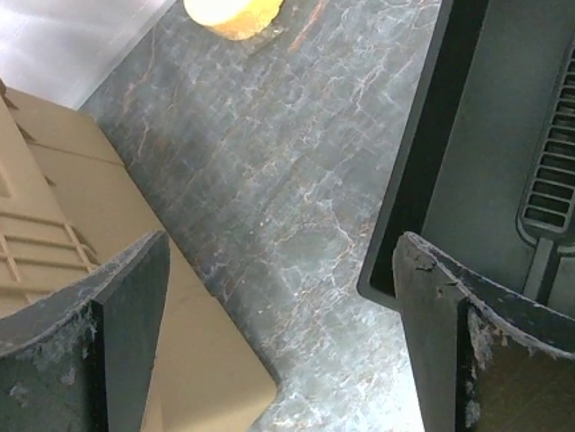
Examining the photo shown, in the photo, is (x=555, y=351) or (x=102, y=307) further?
(x=102, y=307)

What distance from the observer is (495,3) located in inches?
14.59

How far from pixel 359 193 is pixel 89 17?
1.302ft

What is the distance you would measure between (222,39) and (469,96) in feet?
0.889

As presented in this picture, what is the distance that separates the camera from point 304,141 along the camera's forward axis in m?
0.458

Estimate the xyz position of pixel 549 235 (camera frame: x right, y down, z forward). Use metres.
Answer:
(0.153, 0.011, 0.303)

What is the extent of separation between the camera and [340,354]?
16.50 inches

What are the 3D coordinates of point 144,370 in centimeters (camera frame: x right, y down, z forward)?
(-3.4, 3.6, 12.4)

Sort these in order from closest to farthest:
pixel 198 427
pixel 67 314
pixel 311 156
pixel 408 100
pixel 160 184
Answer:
pixel 67 314 < pixel 198 427 < pixel 408 100 < pixel 311 156 < pixel 160 184

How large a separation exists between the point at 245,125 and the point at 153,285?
15.06 inches

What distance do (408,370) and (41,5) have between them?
0.526 metres

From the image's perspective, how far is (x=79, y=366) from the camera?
8.5cm

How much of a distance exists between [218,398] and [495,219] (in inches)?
9.05

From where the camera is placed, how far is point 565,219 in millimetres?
290

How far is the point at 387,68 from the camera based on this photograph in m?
0.419

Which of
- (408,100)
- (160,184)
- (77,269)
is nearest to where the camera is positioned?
(77,269)

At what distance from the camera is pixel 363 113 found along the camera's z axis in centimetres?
42.7

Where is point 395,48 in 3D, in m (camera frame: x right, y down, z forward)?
(0.088, -0.136, 0.416)

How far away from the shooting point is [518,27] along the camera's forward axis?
360 mm

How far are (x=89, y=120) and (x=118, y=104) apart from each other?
1.55 inches

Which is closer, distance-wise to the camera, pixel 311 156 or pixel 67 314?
pixel 67 314

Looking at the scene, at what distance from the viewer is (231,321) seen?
1.540ft

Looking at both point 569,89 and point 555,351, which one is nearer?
point 555,351
